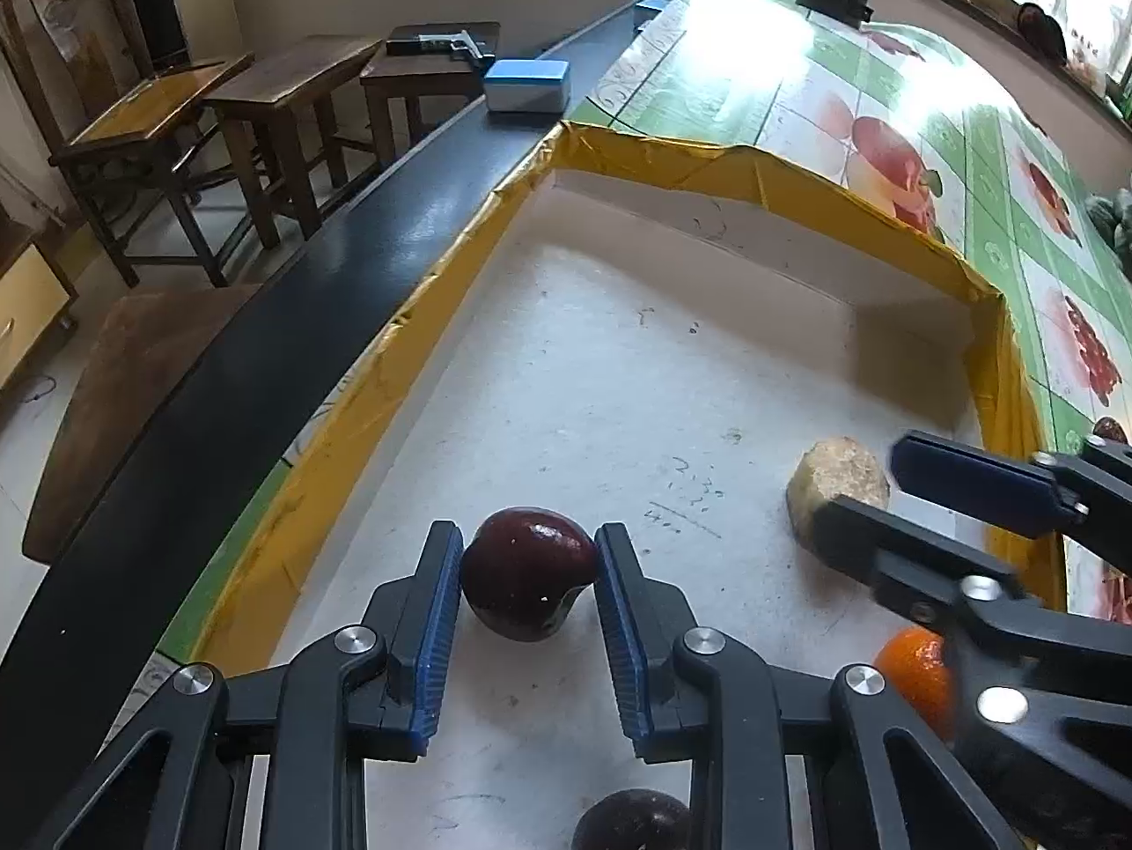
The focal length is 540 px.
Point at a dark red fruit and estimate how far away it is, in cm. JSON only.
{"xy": [527, 585], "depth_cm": 10.4}
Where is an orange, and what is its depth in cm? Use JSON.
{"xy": [918, 677], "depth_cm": 9.1}
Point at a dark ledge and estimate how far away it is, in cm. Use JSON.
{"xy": [268, 329], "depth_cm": 17.3}
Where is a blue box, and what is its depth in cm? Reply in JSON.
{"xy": [527, 83], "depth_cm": 23.3}
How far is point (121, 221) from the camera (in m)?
1.261
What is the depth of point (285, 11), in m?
1.198
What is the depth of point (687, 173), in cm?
17.1
